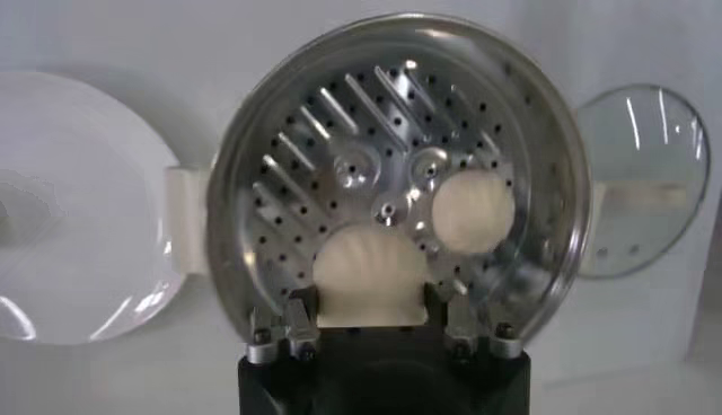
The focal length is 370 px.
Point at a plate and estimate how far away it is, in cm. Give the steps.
Location: (88, 279)
Endpoints: (91, 87), (91, 341)
Apparent span = 341 - 87 = 254 px
Actual span ≈ 30.9 cm
Distance from the camera = focal length * actual span / apparent span = 370 * 30.9 / 254 = 45.0 cm
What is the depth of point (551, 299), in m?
0.314
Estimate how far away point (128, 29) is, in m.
0.404
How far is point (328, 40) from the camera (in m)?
0.240
